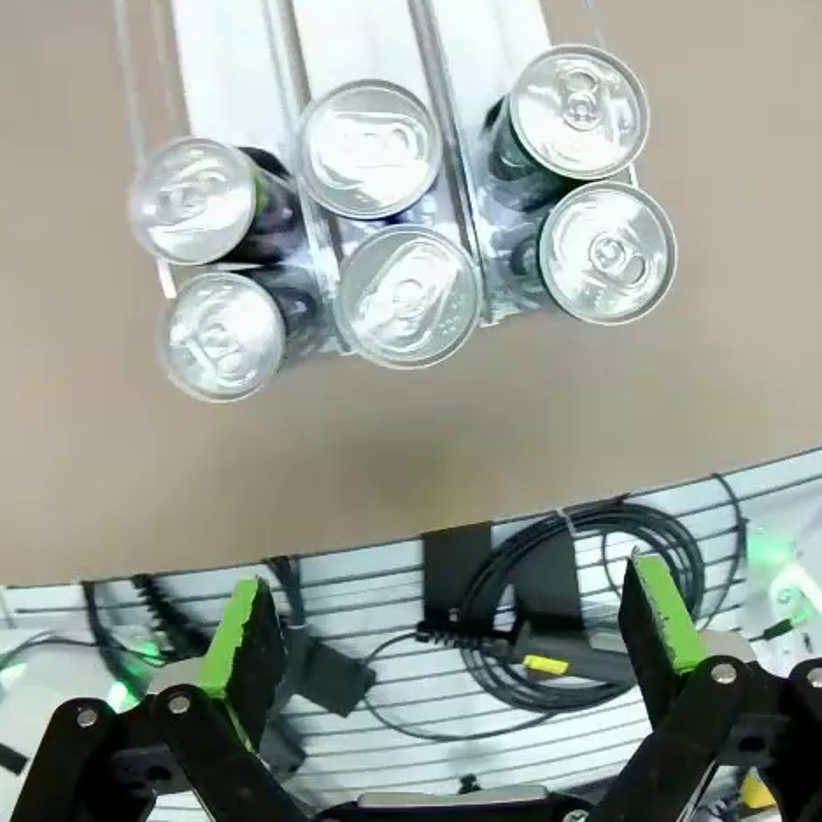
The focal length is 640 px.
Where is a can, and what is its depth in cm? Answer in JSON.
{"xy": [409, 304], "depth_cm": 22.0}
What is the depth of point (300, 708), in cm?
58.9
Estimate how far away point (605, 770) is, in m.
0.609
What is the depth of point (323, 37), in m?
0.321
